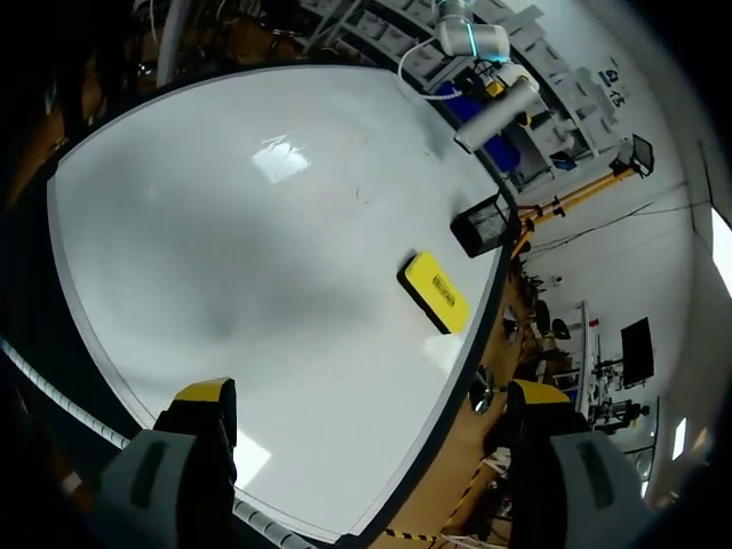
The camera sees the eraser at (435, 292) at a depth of 0.29 m.
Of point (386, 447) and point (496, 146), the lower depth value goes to point (386, 447).
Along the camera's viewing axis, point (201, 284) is 0.17 m out.
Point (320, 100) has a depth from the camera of 0.32 m.
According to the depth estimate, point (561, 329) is 1.42 m from the camera.
